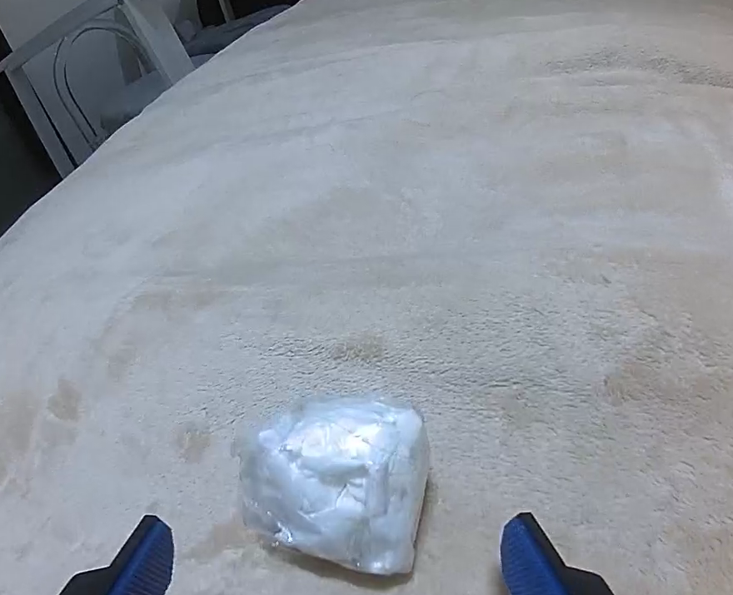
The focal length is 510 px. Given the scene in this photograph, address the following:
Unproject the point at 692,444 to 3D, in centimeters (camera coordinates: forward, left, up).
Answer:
(13.0, -10.1, -4.0)

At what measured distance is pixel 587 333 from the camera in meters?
0.17

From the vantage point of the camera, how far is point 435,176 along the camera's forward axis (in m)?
0.28

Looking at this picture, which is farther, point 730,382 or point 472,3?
point 472,3

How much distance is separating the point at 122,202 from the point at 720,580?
443mm

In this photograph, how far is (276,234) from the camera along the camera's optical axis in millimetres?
271

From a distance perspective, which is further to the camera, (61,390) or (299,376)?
(61,390)

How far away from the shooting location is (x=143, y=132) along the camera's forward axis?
563 millimetres

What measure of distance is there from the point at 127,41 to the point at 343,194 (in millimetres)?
1575

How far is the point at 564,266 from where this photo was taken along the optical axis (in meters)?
0.20

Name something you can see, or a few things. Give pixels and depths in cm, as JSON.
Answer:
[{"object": "chair", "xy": [128, 101], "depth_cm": 122.5}, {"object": "crumpled white plastic wad", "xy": [336, 495], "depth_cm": 12.4}]

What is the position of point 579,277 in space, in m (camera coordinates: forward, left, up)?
(0.188, -0.083, 0.010)

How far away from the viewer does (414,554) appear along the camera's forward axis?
0.443 ft

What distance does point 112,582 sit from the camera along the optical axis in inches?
2.98

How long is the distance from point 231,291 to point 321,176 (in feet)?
0.35

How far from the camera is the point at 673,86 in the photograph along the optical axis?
0.30m

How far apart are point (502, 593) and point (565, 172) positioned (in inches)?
8.20

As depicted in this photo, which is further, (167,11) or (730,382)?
(167,11)
